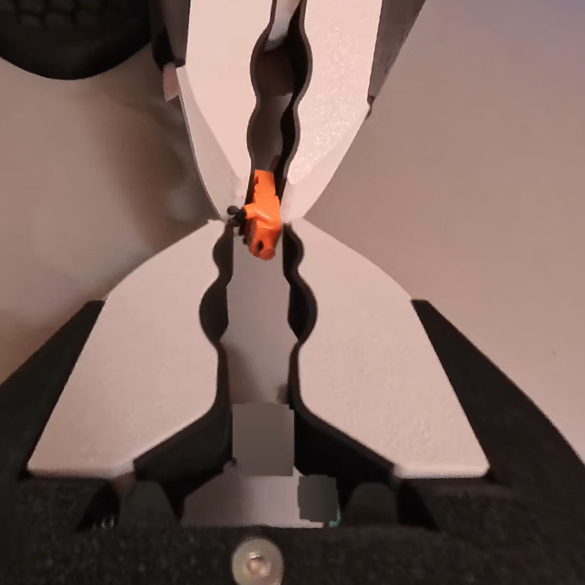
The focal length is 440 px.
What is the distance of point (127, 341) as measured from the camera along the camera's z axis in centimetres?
8.3

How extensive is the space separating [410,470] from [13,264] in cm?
20.4

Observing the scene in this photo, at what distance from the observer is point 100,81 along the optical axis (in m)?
0.239

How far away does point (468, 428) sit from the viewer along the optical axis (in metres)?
0.073

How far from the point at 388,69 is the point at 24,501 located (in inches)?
6.04

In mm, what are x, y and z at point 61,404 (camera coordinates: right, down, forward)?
(-38, 18, 71)

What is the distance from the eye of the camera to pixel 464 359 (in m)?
0.085

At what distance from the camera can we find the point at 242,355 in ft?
0.656

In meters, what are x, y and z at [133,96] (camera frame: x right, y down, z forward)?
(-0.093, -0.114, 0.238)

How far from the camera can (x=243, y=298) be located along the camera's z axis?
0.208m

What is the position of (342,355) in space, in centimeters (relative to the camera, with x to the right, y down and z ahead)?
(0.8, 1.1, 8.4)

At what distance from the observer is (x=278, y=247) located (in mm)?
219

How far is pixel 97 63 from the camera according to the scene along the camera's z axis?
23.4 cm

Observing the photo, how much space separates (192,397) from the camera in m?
0.074
